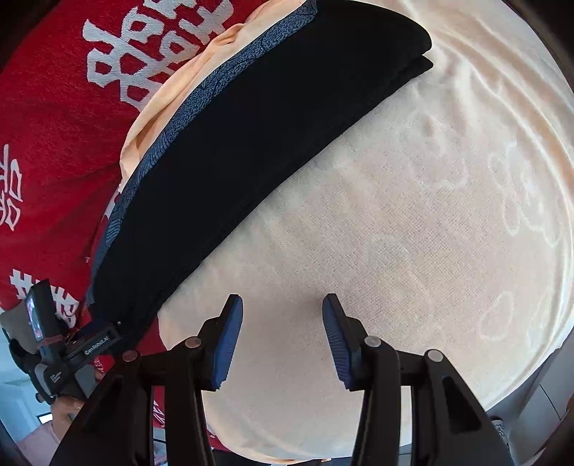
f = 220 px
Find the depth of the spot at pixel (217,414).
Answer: About 16.5 centimetres.
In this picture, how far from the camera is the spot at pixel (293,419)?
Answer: About 12.9 centimetres.
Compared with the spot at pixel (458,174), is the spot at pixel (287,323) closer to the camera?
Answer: No.
